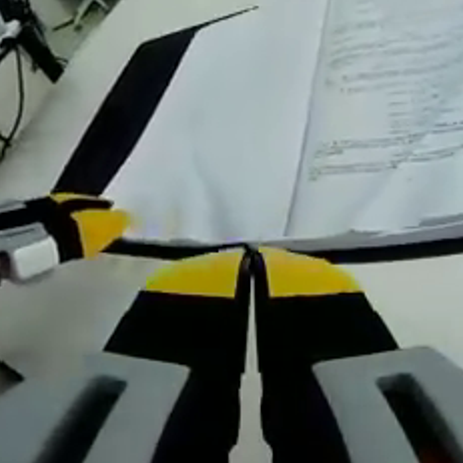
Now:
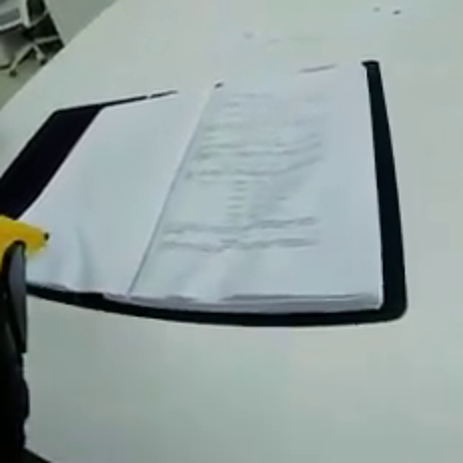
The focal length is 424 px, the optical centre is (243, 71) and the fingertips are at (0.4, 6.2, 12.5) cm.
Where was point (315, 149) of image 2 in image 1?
out of view
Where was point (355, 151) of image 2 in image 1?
out of view
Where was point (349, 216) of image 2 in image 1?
out of view
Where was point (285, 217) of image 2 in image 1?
out of view
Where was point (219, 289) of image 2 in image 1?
[403, 215]
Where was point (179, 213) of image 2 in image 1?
[329, 130]
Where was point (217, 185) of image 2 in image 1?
[369, 91]
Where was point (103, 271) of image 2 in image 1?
[243, 215]
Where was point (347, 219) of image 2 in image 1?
out of view
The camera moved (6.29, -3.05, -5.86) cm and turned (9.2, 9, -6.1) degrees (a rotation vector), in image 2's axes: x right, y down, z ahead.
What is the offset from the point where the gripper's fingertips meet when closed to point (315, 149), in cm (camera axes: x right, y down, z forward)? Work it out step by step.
Same point in image 1: out of view, so can't triangulate
Depth ~ 37.0 cm
Right of the camera ~ 6.4 cm
Down from the camera ~ 7.0 cm
From the fingertips = (right, down, depth) - fingertips = (6.4, 7.0, 37.0) - (0.4, 6.2, 12.5) = (6.0, 0.8, 24.5) cm
Is that point where the fingertips would close? no
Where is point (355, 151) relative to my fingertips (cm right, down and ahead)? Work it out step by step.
Same point in image 1: out of view, so can't triangulate
Depth ~ 35.2 cm
Right of the camera ~ 9.7 cm
Down from the camera ~ 6.9 cm
From the fingertips = (right, down, depth) - fingertips = (9.7, 6.9, 35.2) - (0.4, 6.2, 12.5) = (9.3, 0.7, 22.7) cm
Is that point where the fingertips would close? no
